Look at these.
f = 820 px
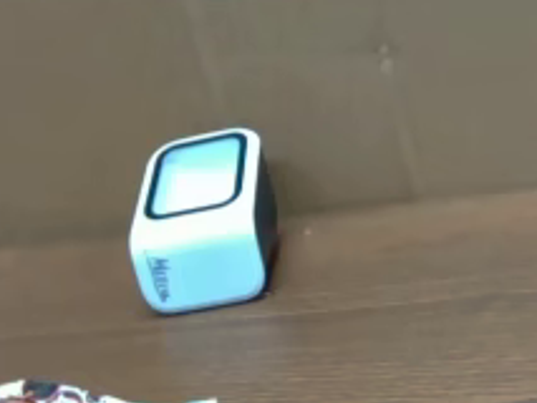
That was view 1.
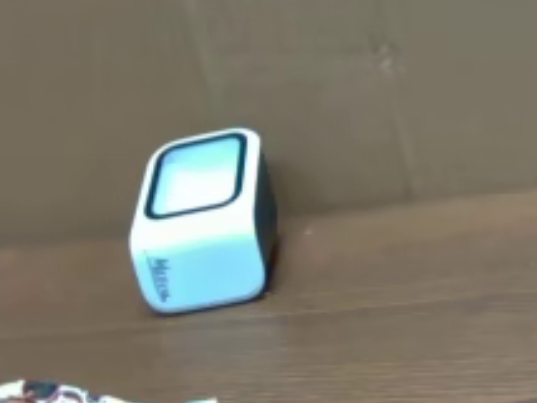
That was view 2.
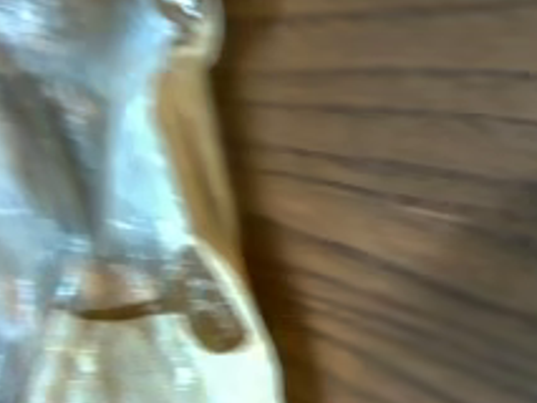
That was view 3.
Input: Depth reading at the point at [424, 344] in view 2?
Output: The point at [424, 344] in view 2 appears at a camera distance of 455 millimetres.
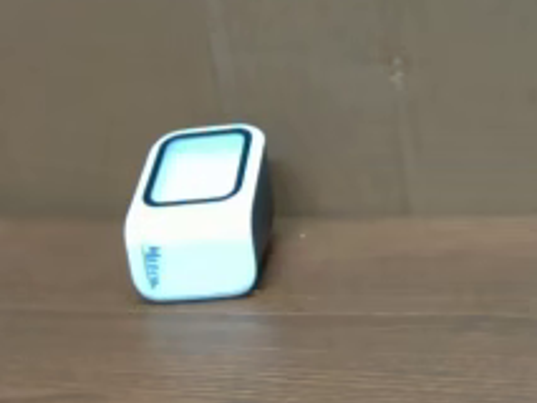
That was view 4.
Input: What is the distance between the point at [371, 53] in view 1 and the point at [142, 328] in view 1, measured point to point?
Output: As the crow flies, the point at [371, 53] in view 1 to the point at [142, 328] in view 1 is 258 millimetres.
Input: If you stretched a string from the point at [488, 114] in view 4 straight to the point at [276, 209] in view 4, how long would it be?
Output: The vector from the point at [488, 114] in view 4 to the point at [276, 209] in view 4 has a length of 199 millimetres.
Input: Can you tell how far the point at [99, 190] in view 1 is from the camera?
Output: Seen from the camera, the point at [99, 190] in view 1 lies at a depth of 751 millimetres.
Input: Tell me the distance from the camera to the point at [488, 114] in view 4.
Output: The distance between the lens and the point at [488, 114] in view 4 is 591 millimetres.
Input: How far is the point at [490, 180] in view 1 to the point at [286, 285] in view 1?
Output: Taking depth into account, the point at [490, 180] in view 1 and the point at [286, 285] in view 1 are 179 millimetres apart.
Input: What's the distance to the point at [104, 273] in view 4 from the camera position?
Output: Along the camera's viewing axis, the point at [104, 273] in view 4 is 644 millimetres out.
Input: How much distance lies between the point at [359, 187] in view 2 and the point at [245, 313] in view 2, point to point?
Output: The straight-line distance between the point at [359, 187] in view 2 and the point at [245, 313] in view 2 is 161 millimetres.
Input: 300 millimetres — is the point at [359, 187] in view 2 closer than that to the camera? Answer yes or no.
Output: No.
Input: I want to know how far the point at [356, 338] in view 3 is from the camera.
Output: The point at [356, 338] in view 3 appears at a camera distance of 155 millimetres.
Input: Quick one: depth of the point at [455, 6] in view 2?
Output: Along the camera's viewing axis, the point at [455, 6] in view 2 is 570 millimetres out.
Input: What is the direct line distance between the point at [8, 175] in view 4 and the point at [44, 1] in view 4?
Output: Between the point at [8, 175] in view 4 and the point at [44, 1] in view 4, the distance is 180 millimetres.
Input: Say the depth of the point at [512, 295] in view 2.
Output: The distance between the camera and the point at [512, 295] in view 2 comes out to 476 millimetres.
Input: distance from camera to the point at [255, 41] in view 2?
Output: The photo places the point at [255, 41] in view 2 at a depth of 635 millimetres.
